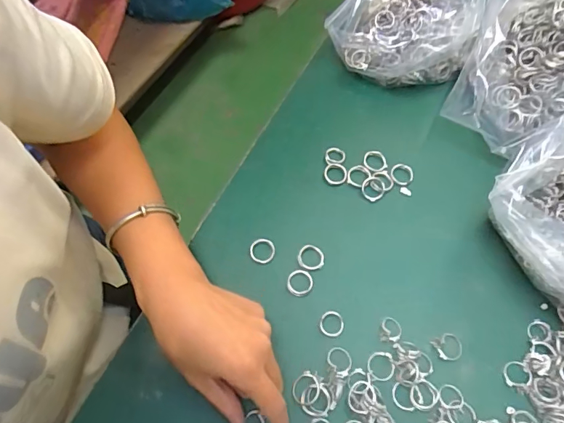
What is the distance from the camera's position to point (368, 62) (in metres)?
0.465

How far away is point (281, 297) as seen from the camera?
0.375m

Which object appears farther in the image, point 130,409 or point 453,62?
point 453,62

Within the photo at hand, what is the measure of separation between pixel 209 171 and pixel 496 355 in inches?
40.63

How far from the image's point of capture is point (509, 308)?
0.383 metres

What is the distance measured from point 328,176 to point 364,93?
0.118 metres

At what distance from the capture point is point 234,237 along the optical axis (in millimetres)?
396

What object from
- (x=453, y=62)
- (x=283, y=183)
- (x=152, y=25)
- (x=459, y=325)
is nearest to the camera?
(x=459, y=325)

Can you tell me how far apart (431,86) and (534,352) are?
0.918ft

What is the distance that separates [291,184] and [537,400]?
26.4 centimetres

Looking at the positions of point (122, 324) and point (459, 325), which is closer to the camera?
point (459, 325)

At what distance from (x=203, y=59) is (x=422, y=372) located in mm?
1379

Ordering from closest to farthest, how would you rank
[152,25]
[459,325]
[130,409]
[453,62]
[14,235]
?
1. [14,235]
2. [130,409]
3. [459,325]
4. [453,62]
5. [152,25]

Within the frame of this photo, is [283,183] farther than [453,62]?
No

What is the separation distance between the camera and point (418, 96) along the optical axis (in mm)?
474

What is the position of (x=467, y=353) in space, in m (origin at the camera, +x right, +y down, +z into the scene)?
(0.151, 0.116, 0.364)

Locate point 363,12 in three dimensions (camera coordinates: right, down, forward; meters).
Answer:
(0.091, -0.224, 0.485)

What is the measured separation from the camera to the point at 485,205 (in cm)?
41.8

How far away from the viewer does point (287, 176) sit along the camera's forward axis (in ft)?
1.401

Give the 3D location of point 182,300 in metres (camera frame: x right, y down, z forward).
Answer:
(-0.069, 0.061, 0.305)

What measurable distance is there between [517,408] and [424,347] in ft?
0.257

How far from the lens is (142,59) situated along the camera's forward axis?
3.936ft

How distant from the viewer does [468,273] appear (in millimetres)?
398
